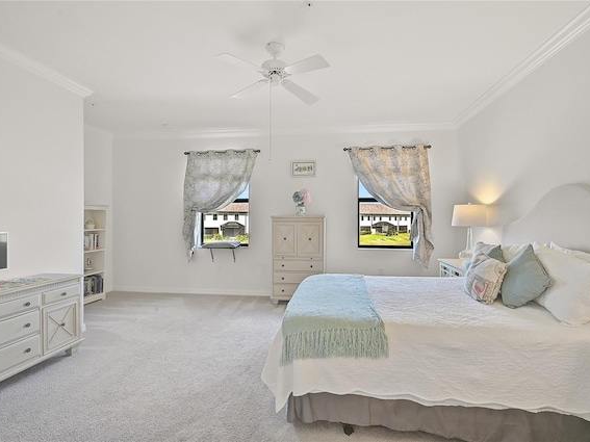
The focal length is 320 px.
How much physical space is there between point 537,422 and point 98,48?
3970 mm

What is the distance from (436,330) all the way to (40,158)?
12.0 feet

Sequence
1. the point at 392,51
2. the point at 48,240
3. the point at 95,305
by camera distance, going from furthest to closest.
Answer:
1. the point at 95,305
2. the point at 48,240
3. the point at 392,51

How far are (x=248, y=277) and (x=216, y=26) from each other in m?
3.62

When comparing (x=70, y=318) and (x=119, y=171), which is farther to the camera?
(x=119, y=171)

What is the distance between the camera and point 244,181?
495 cm

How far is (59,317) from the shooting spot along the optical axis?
2.77m

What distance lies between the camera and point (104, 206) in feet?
15.9

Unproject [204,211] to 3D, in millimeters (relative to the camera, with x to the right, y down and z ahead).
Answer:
(-1441, -150, 5073)

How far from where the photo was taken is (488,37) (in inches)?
94.1

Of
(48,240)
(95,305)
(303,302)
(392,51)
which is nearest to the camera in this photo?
(303,302)

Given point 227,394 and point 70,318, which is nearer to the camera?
point 227,394

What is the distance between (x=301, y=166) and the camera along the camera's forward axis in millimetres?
4944

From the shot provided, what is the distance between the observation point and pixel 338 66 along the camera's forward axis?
2874 mm

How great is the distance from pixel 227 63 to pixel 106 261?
4.00m

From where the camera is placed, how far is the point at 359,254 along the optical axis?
4858 mm

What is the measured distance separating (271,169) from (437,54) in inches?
115

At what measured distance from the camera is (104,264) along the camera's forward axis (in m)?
4.93

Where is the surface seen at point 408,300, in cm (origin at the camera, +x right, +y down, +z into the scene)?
(82, 57, 225)

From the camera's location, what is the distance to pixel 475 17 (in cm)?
215

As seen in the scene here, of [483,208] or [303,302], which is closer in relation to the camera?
[303,302]

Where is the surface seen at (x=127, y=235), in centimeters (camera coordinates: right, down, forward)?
(-279, 24, 533)

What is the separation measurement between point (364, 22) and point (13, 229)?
3.34m
